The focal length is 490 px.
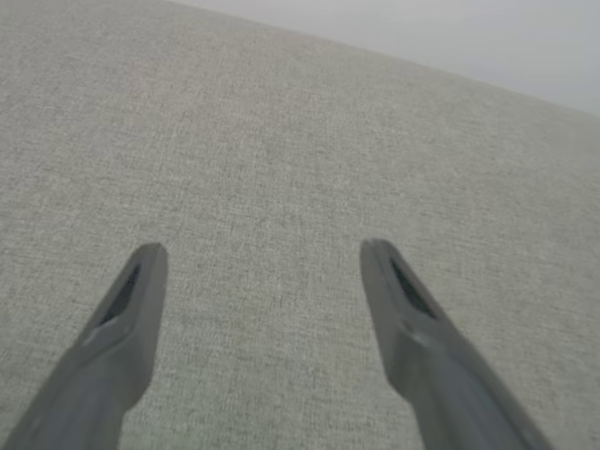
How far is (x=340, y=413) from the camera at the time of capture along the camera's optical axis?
0.584 feet

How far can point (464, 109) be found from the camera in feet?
1.155

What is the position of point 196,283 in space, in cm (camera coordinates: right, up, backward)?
(-4.2, -2.3, -19.4)

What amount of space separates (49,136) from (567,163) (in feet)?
1.038

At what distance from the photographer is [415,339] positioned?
79 mm

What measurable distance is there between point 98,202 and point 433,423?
177mm

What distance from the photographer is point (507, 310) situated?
0.223 metres

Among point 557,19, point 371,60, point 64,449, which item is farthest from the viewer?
point 557,19

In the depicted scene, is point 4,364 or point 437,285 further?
point 437,285

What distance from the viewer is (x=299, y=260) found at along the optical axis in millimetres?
214

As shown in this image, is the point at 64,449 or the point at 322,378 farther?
the point at 322,378

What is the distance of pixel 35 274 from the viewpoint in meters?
0.181

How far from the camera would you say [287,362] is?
18.3 cm

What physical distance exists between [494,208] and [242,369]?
0.167 meters

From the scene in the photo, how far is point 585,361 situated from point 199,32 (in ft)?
1.027

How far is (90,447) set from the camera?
6.6 centimetres

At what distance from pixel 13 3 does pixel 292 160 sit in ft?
0.856

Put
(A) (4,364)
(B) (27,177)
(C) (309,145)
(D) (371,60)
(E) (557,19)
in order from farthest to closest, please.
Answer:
(E) (557,19)
(D) (371,60)
(C) (309,145)
(B) (27,177)
(A) (4,364)

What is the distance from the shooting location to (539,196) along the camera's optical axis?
29.0cm

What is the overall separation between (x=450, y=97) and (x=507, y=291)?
17.8cm

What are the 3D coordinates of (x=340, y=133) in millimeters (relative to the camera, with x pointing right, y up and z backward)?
(23, 54, -287)

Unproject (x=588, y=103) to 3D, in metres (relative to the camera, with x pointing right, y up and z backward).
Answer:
(0.360, 0.153, -0.619)

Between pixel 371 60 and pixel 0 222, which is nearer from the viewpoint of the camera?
pixel 0 222
